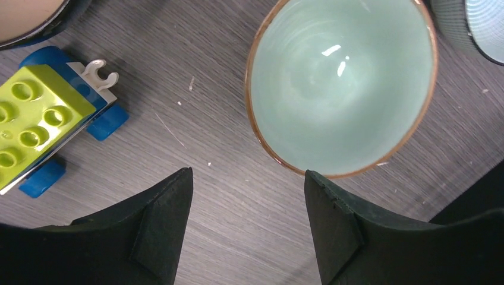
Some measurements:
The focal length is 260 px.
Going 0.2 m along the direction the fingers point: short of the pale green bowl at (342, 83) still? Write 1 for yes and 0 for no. 0
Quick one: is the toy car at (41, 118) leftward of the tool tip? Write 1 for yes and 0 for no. 1
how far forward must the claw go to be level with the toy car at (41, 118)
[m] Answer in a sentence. Along where the gripper points, the separation between its tips and the toy car at (41, 118) is 0.006 m.
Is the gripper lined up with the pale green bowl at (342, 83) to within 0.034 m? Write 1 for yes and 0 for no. 0
